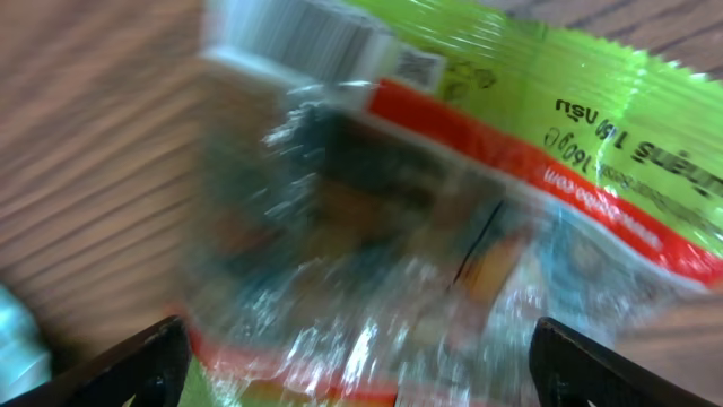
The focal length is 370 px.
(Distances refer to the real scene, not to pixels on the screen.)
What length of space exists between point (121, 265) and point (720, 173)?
0.585 ft

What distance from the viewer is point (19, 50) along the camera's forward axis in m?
0.114

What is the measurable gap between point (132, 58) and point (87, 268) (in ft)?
0.259

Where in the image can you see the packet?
(452, 204)

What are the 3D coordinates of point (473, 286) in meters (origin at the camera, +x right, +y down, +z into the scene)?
(0.035, 0.026, 0.112)

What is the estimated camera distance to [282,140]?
0.356 ft

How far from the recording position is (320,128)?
0.346ft

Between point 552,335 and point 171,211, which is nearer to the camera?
point 552,335

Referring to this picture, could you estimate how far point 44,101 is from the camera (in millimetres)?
118

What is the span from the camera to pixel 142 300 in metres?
0.134

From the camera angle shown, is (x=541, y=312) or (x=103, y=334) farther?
(x=103, y=334)

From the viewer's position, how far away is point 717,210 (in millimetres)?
86

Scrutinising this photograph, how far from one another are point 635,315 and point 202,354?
14.1 centimetres

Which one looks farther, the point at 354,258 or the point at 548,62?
the point at 354,258

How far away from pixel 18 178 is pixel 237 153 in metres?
0.085

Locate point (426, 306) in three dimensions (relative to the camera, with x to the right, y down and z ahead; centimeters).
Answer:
(2.2, 3.3, 11.6)

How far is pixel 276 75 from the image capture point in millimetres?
102

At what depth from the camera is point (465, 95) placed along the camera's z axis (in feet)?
0.299
